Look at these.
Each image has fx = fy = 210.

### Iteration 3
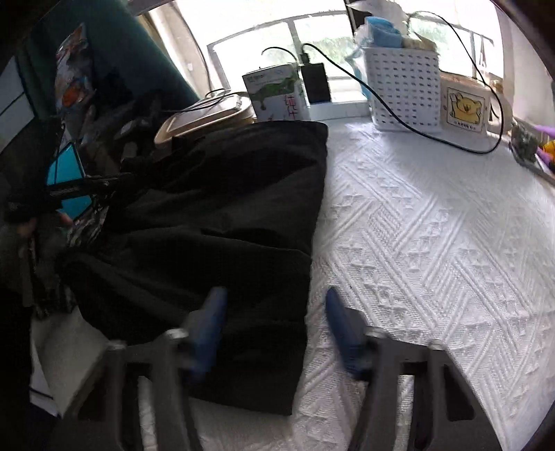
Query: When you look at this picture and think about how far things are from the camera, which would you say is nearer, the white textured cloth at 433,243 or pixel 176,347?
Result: pixel 176,347
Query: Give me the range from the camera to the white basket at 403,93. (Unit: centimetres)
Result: 17.7 cm
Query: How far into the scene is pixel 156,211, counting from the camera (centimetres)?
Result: 18.0 cm
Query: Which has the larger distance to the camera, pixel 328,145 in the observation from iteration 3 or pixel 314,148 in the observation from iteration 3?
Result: pixel 328,145 in the observation from iteration 3

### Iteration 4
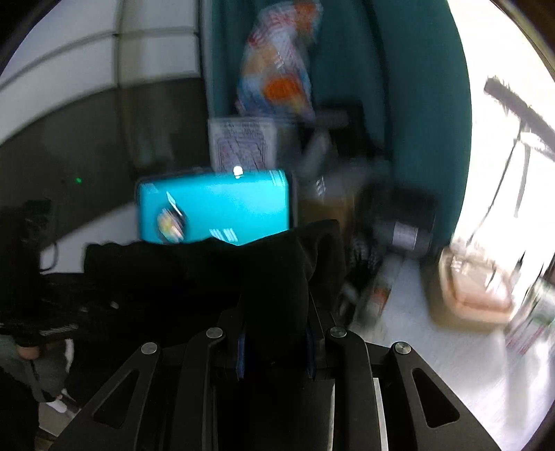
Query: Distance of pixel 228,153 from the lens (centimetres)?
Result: 33.0 cm
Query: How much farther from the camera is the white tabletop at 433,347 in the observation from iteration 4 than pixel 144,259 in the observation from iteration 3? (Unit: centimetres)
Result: 5.2 cm
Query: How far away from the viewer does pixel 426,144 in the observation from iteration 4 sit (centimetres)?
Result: 23.2 cm
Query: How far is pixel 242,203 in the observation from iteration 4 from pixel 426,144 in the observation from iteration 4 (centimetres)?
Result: 28.3 cm
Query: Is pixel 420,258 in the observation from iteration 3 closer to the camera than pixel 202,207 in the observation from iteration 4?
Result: yes
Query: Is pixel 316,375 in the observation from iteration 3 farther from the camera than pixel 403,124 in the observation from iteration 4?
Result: no
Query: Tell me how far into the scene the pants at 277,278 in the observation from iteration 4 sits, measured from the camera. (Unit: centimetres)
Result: 10.5 cm
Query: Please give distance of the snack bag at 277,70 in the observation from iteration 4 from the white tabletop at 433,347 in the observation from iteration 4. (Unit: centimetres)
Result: 50.4 cm
